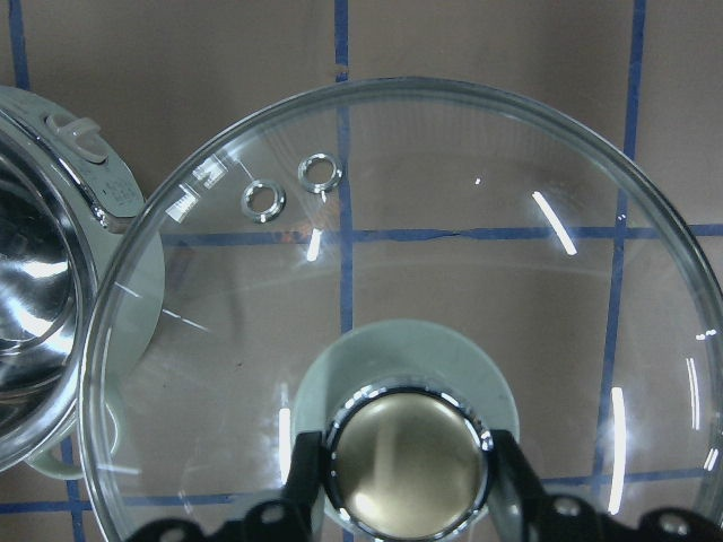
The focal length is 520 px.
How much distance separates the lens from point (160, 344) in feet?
1.215

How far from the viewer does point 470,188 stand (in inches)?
16.39

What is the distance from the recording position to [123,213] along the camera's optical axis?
33.0 cm

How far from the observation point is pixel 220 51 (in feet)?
1.299

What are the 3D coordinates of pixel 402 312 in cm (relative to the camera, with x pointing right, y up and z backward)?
(2.9, -3.8, -44.3)

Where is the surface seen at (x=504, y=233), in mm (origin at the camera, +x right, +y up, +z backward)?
(112, 29, -431)

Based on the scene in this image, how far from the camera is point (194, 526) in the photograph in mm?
106

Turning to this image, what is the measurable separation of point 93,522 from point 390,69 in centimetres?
46.8

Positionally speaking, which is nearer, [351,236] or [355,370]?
[355,370]

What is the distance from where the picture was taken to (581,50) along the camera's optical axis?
41.2 centimetres

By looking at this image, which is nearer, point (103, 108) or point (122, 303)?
point (122, 303)

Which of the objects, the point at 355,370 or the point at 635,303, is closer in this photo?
the point at 355,370

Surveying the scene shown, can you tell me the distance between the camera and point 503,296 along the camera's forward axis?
1.463 ft

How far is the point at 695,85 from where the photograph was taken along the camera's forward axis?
42.3 centimetres

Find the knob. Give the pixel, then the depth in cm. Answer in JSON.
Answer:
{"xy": [406, 459], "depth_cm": 13.6}

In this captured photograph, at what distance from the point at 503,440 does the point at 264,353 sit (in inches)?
11.70

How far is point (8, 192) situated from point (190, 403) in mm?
196

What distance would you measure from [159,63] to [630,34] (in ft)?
1.207
